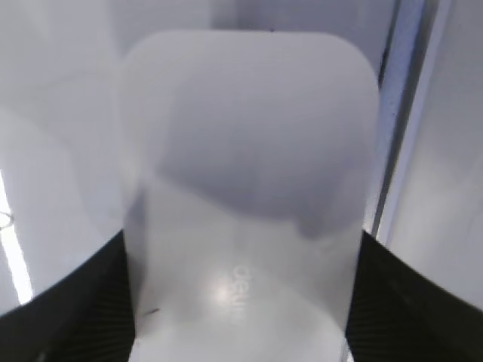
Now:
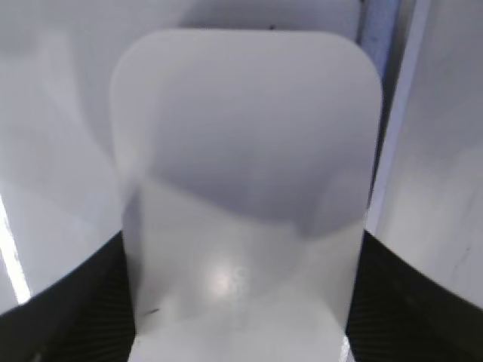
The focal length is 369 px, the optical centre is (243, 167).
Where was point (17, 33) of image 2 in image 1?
out of view
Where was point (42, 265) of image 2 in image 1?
[112, 209]
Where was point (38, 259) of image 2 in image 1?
[109, 204]
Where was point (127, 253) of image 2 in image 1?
on the gripper
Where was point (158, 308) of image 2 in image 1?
moved
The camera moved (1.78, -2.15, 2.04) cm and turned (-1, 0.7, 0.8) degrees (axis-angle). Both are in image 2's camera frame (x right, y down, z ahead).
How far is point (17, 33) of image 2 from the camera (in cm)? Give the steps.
Match in image 1: out of view, so can't triangulate
Depth by eye: about 10.6 cm
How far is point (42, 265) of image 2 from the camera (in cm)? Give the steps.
Match in image 1: (112, 209)
Lens distortion: small
Without the rotation = (112, 209) rotated by (1, -0.7, -0.8) degrees = (108, 205)
Parallax in x = 108 - 42 = 66 px
Pixels from centre = 108 - 243 = -135 px
Depth = (focal length * move right - pixels from centre * move ahead) / parallax = (369 * 1.78 - (-135) * 2.04) / 66 = (656.82 - (-275.4)) / 66 = 932.22 / 66 = 14.1 cm
